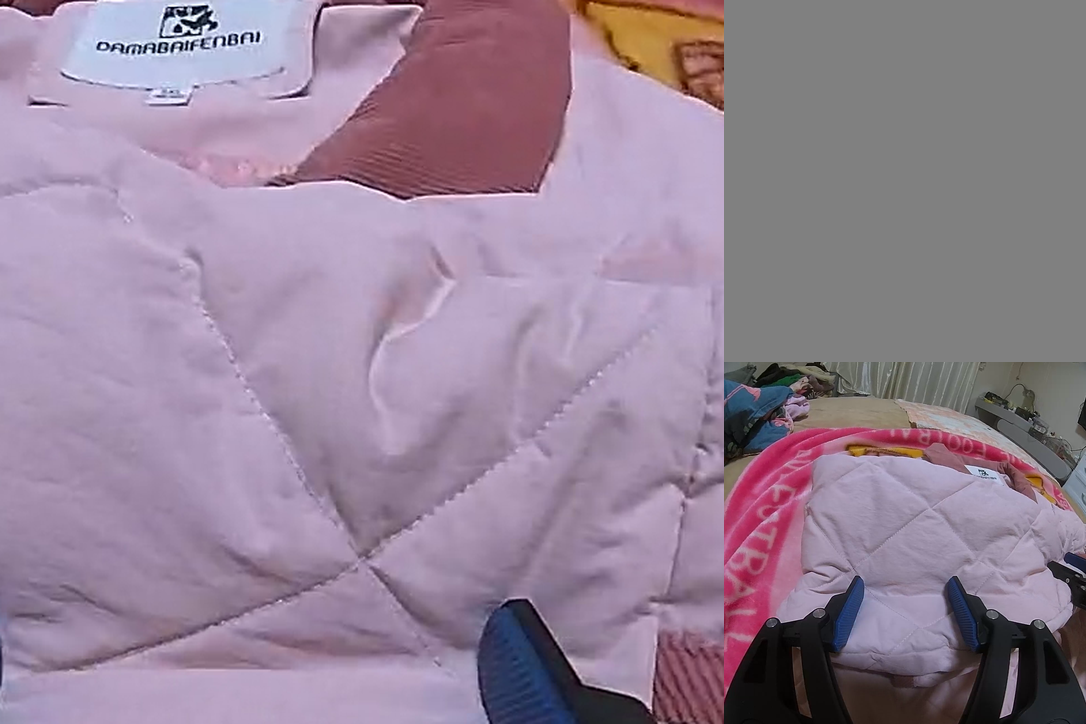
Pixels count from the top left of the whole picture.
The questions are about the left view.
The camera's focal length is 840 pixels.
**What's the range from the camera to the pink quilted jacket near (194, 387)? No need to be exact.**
The camera is separated from the pink quilted jacket near (194, 387) by 11 cm.

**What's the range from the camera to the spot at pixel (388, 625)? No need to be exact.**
The camera is separated from the spot at pixel (388, 625) by 11 cm.

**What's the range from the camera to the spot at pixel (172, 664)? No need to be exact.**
The camera is separated from the spot at pixel (172, 664) by 10 cm.

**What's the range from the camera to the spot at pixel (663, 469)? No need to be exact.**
The camera is separated from the spot at pixel (663, 469) by 12 cm.

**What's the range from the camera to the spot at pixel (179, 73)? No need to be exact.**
The camera is separated from the spot at pixel (179, 73) by 23 cm.

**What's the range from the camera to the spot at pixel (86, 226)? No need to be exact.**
The camera is separated from the spot at pixel (86, 226) by 12 cm.

